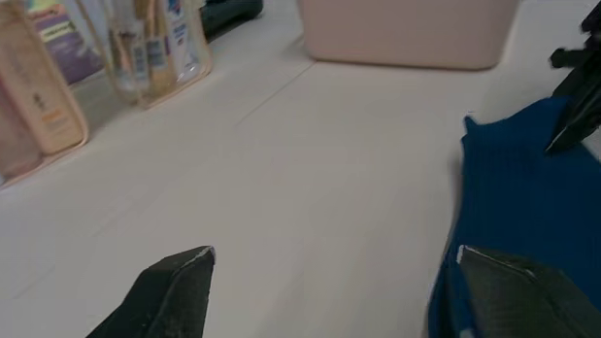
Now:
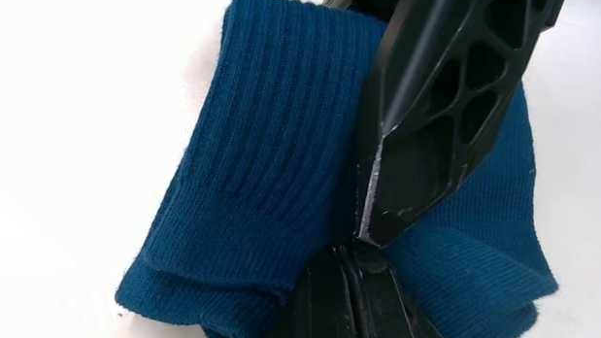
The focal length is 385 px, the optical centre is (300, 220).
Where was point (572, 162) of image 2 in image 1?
out of view
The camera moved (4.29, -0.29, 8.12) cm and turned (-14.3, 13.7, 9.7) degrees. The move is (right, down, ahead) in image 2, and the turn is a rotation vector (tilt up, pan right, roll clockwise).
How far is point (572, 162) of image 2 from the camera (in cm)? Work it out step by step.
Same point in image 1: out of view, so can't triangulate
Estimated depth ≈ 12.3 cm
